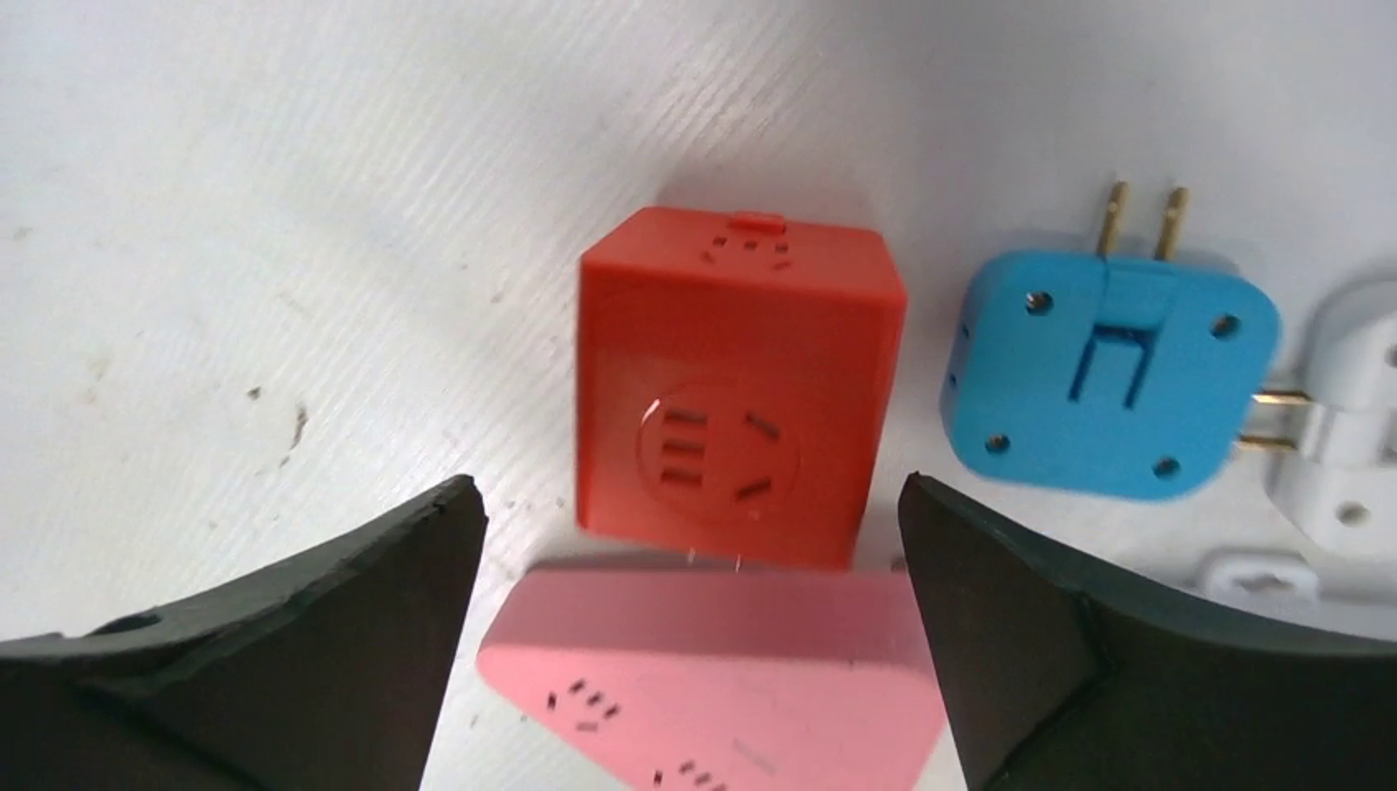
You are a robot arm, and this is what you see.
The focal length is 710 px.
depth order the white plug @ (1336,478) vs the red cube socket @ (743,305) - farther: the white plug
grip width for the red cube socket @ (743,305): 0.06 m
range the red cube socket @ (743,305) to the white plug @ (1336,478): 0.15 m
